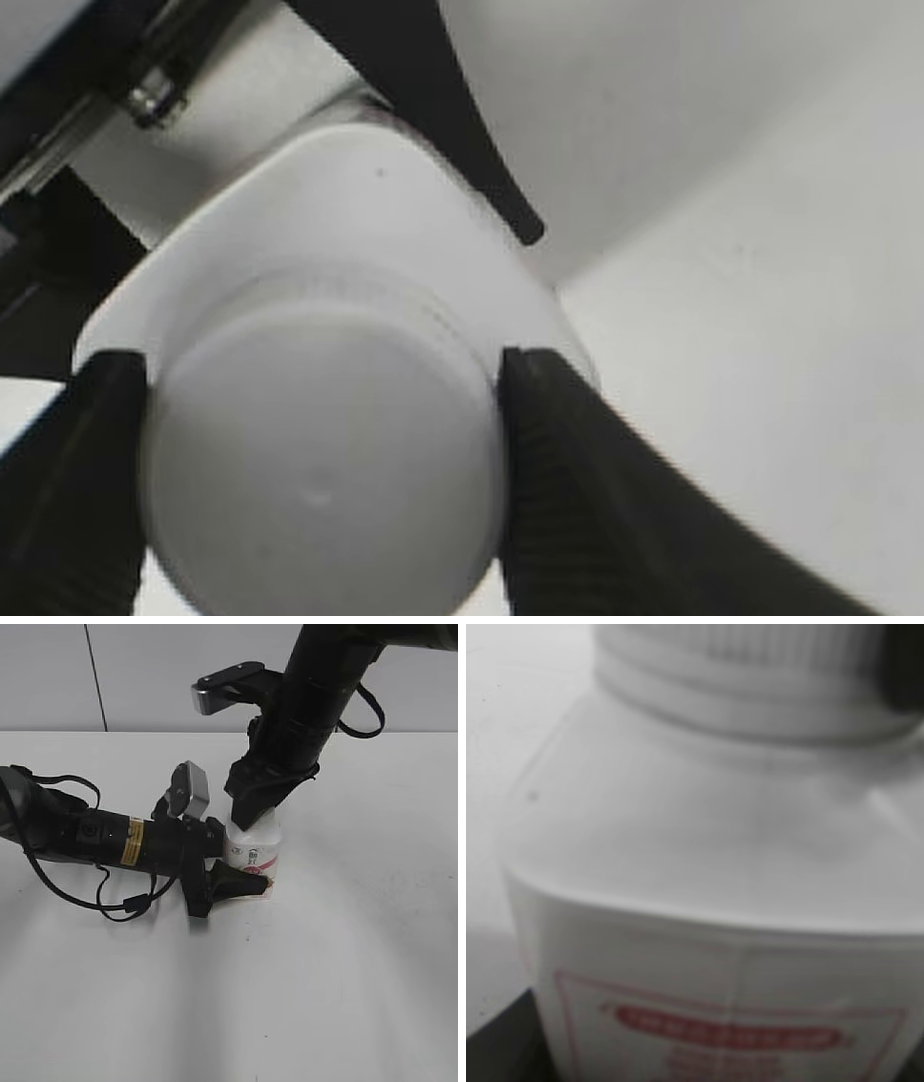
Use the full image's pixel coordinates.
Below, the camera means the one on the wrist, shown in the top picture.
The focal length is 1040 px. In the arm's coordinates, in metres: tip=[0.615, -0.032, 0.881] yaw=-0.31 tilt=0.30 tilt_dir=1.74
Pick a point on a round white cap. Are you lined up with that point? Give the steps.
Round white cap: pixel (319, 476)
Where the gripper would land: (326, 431)
Error right in the picture ≈ 0.002 m
Error up in the picture ≈ 0.003 m
Picture right, in the arm's axes = (cos(yaw), sin(yaw)) = (cos(-0.31), sin(-0.31)) = (0.952, -0.305)
Picture up, in the arm's axes = (-sin(yaw), cos(yaw)) = (0.305, 0.952)
Move = error right × picture right + error up × picture up = 0.002 × (0.952, -0.305) + 0.003 × (0.305, 0.952) = (0.003, 0.002) m
Goal = tip + move = (0.615, -0.032) + (0.003, 0.002) = (0.618, -0.030) m
Length of the move = √(0.003² + 0.002²) = 0.004 m
Lined up (within 0.02 m)? 0.004 < 0.02, so yes
